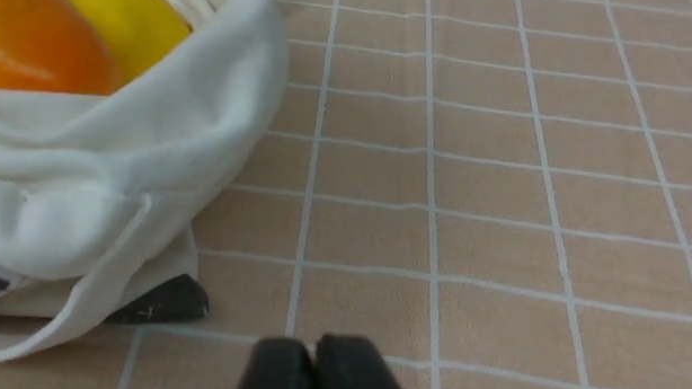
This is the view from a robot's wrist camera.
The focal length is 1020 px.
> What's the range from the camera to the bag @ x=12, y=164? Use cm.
25.4 centimetres.
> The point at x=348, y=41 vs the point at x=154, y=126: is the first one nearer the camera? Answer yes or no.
No.
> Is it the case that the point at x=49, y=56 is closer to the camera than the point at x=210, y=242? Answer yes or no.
Yes.
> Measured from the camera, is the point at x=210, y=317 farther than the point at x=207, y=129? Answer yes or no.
Yes.
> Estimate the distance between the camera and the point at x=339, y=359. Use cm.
9.8 centimetres.
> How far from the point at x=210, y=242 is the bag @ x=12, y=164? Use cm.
11.8 centimetres.
